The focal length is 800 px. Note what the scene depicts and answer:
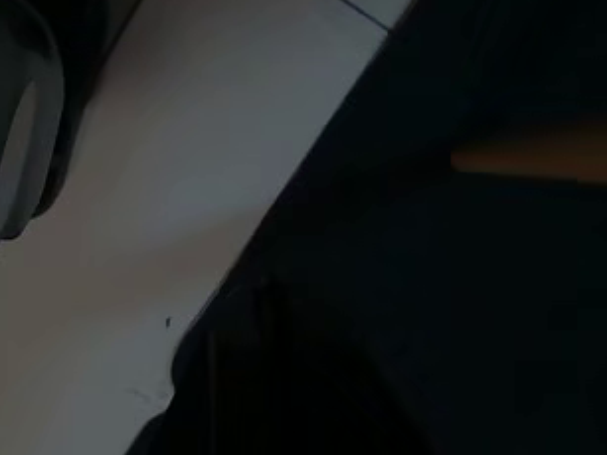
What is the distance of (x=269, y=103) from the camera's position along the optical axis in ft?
2.008

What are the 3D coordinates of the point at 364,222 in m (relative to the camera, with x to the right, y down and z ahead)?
(0.048, -0.006, 0.665)

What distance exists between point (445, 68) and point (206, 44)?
189mm

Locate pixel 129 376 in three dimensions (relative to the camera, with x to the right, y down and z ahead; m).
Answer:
(-0.147, 0.124, 0.667)

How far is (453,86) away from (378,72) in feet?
0.205

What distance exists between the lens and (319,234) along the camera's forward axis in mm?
660

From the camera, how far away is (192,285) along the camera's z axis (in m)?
0.651

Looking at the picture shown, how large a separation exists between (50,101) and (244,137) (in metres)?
0.273

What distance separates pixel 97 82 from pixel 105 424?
29.5cm

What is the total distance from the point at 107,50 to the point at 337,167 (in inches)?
7.96

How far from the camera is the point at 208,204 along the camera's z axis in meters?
0.629

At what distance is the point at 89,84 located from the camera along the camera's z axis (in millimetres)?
576

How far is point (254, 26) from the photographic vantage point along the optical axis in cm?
58.8

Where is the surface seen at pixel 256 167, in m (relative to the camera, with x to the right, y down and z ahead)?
(-0.039, -0.048, 0.628)

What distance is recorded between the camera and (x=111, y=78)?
0.579 m

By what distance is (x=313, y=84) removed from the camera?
61.4 cm

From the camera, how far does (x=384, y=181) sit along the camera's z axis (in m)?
0.656

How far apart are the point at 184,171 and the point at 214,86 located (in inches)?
2.78
